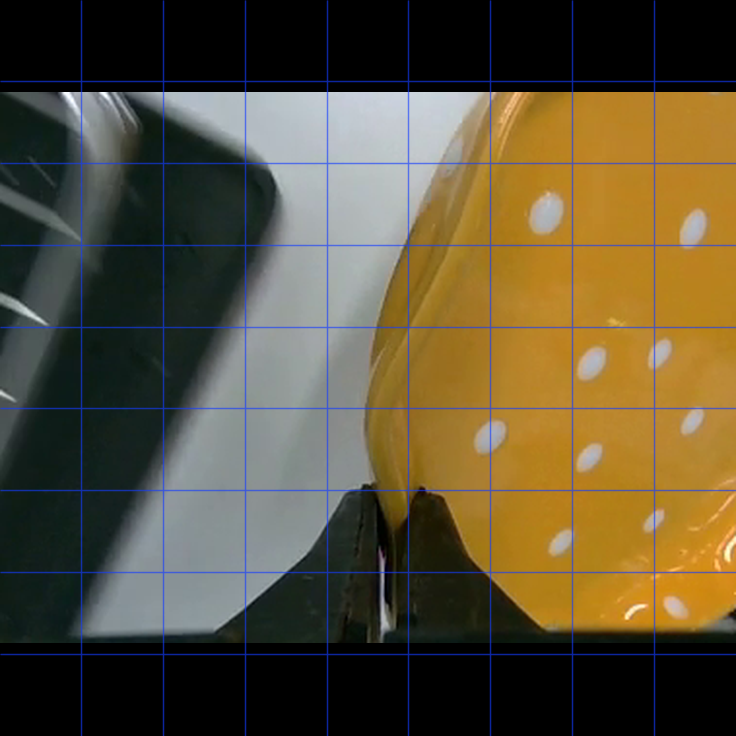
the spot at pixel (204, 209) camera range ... 0.244 m.
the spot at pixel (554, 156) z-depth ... 0.138 m.
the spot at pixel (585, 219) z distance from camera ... 0.147 m.
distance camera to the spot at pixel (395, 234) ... 0.287 m.
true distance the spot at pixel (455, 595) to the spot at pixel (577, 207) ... 0.085 m.
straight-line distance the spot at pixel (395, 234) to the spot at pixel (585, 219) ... 0.145 m.
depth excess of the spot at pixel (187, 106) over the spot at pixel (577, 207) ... 0.131 m.
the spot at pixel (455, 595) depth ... 0.090 m.
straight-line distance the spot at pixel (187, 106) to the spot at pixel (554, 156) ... 0.175 m.
